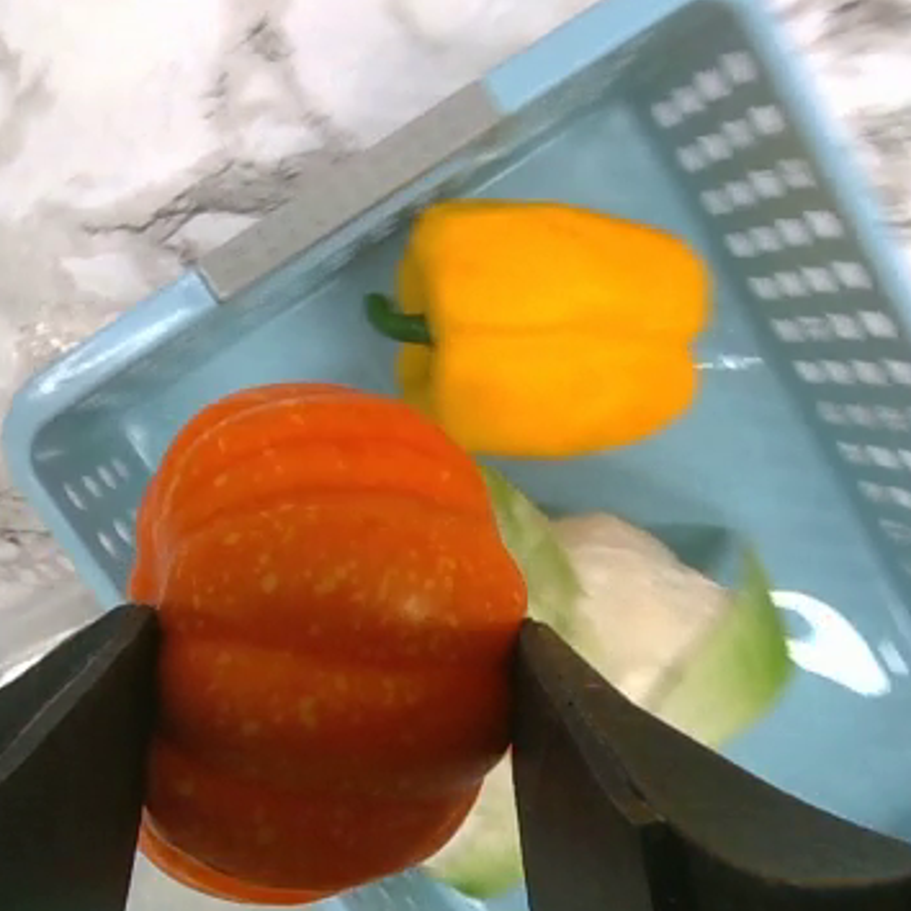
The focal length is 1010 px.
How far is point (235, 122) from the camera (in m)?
0.312
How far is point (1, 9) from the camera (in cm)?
30.4
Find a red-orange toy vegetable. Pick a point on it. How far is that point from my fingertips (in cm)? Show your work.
Where the fingertips would meet: pixel (326, 646), depth ≈ 14.9 cm
Red-orange toy vegetable: pixel (325, 570), depth ≈ 12.8 cm
Forward = object depth − fingertip depth = 12.8 − 14.9 = -2.1 cm
Right of the fingertips ≈ 0.1 cm
Down from the fingertips ≈ -1.2 cm
Total distance = √(forward² + right² + down²) = √((-2.1)² + 0.1² + (-1.2)²) = 2.4 cm
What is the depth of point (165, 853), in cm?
14.1
